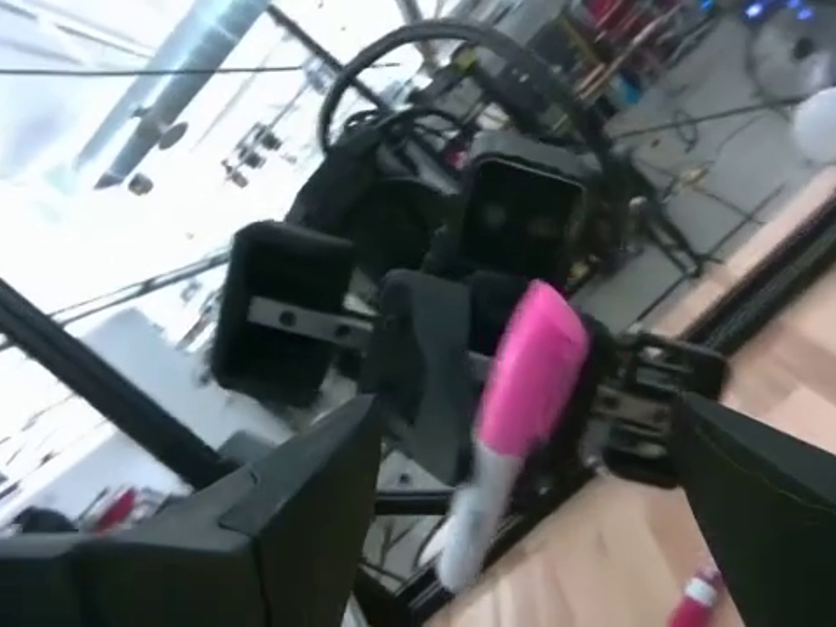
**Question:** the pink marker at x=545, y=341 less than 3 cm from the end effector fingertips
Reply YES or NO.
**Answer:** YES

